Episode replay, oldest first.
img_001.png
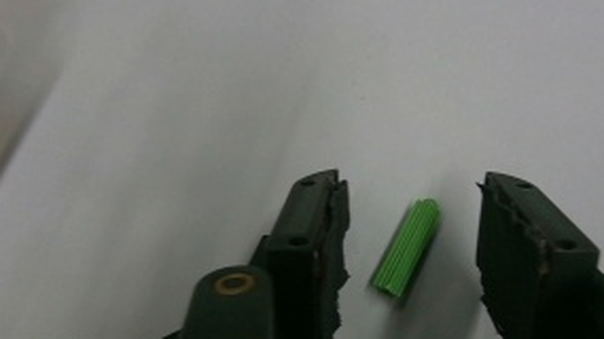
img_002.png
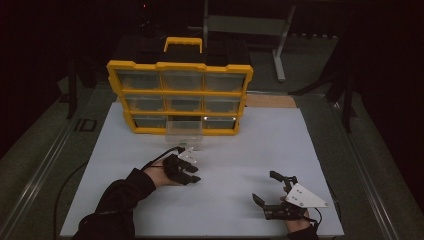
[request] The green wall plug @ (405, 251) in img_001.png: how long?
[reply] 2.6cm
